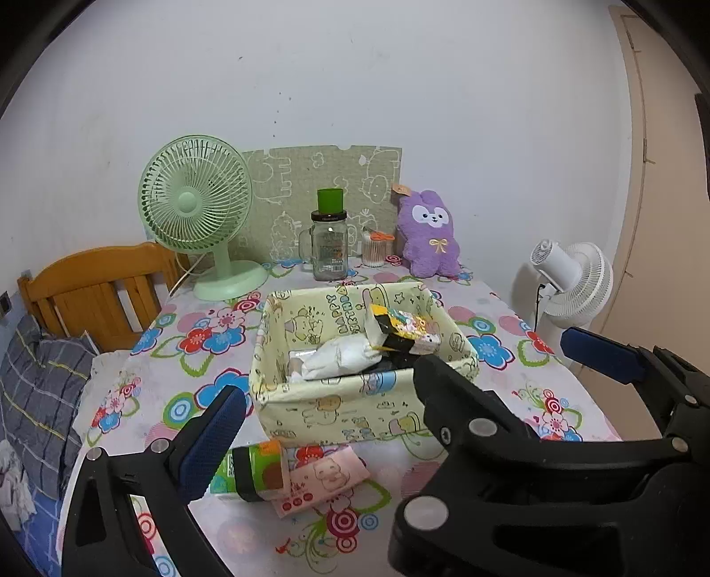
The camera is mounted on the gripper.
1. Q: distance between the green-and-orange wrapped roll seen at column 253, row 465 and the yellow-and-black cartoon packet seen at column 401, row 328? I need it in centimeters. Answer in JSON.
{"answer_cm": 19.9}
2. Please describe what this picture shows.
A black gripper is positioned before a table with a floral covering, on which stand a pale yellow box of items, a green fan, a glass jar, a purple plush toy and two colourful packs.
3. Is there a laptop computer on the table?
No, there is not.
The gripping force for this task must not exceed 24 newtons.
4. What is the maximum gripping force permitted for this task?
The maximum permitted gripping force is 24 newtons.
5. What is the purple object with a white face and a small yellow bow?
It is a plush toy.
